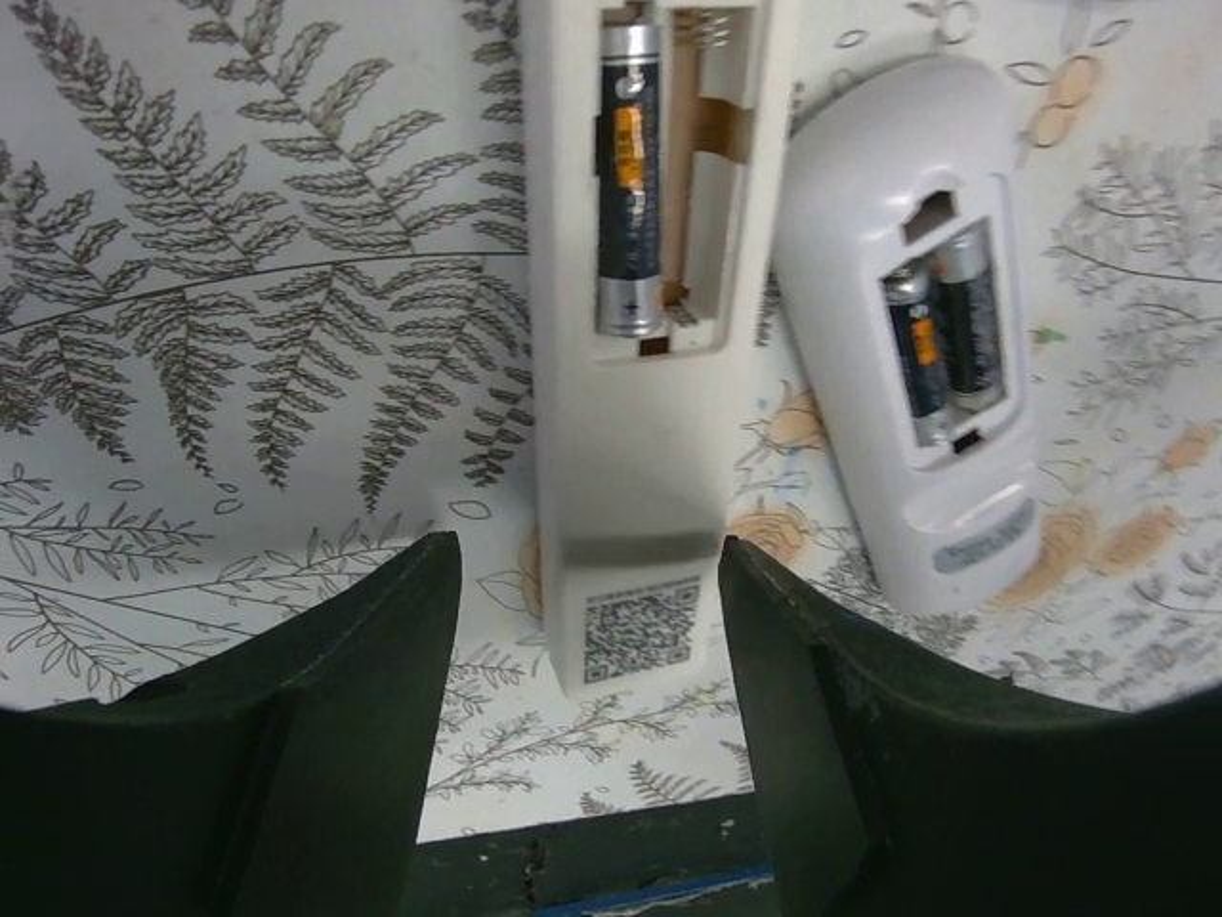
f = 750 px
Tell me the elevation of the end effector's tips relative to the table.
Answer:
The tips are 1.8 cm up.
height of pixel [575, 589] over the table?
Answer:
Its height is 2.3 cm.
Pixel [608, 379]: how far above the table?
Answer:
It's 2.1 cm up.
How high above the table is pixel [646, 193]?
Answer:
It's 2.1 cm up.
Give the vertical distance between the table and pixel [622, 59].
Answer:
Its height is 1.9 cm.
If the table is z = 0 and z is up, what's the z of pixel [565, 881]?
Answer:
Its height is 0.0 cm.
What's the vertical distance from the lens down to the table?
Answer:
It's 12.3 cm up.
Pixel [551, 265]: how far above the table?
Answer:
It's 2.0 cm up.
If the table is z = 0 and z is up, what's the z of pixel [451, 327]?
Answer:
Its height is 0.0 cm.
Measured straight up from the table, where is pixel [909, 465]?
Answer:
It's 2.0 cm up.
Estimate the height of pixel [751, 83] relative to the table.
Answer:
It's 1.7 cm up.
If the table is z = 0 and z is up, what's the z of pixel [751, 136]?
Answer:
It's 1.9 cm up.
